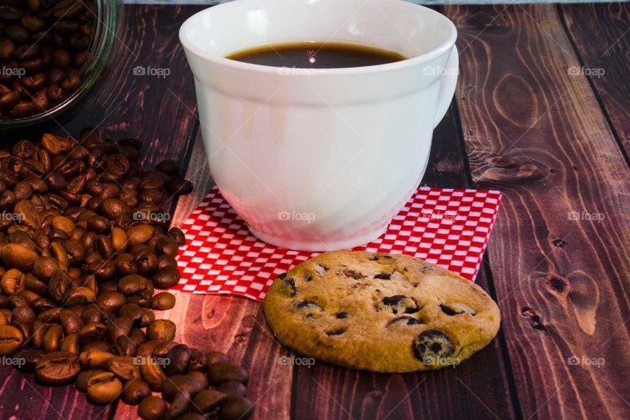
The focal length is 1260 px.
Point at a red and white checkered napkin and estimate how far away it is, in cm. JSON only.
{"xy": [407, 233], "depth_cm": 40.0}
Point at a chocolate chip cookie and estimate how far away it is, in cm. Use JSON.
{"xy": [380, 312], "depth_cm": 34.8}
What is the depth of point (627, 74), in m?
0.518
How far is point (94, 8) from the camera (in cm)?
42.6
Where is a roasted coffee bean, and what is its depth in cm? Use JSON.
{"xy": [57, 368], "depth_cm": 33.6}
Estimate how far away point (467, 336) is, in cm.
34.0
